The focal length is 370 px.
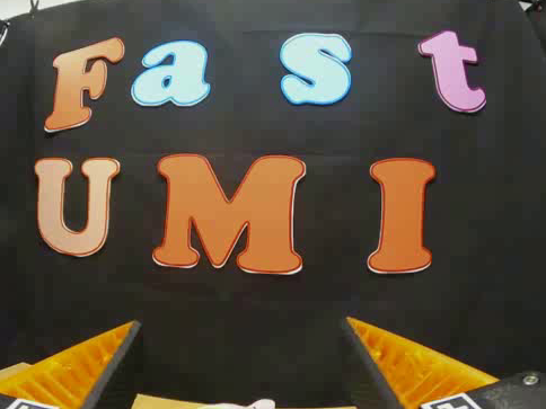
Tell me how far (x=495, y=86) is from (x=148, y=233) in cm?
101.4

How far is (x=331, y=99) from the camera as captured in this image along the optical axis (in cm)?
86.3

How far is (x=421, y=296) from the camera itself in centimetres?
77.9

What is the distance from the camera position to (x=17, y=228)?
90.4 centimetres

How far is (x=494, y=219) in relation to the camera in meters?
0.784

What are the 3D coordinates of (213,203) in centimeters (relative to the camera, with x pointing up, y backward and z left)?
(0.2, -85.1, 13.7)

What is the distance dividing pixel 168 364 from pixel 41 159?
2.455 ft

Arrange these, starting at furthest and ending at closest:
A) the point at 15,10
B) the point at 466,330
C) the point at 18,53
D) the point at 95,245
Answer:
the point at 15,10, the point at 18,53, the point at 95,245, the point at 466,330

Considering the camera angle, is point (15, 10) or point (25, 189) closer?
point (25, 189)

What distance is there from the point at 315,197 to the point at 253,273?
24.0 centimetres

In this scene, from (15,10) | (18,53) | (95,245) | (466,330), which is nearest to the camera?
(466,330)

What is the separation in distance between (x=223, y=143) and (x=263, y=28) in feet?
1.319

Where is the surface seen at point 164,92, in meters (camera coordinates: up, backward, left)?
(0.339, -0.912, 0.288)

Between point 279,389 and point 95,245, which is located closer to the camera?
point 279,389

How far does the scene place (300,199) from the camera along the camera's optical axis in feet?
2.745

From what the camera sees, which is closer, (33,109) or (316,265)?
(316,265)

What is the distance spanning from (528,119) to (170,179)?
96.3cm

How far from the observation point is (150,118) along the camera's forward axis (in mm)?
906

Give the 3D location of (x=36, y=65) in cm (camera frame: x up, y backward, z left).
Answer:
(53.1, -99.3, 80.7)

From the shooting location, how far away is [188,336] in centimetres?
81.6

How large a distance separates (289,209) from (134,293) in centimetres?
44.5

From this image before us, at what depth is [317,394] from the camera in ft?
2.511

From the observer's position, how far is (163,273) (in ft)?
2.769
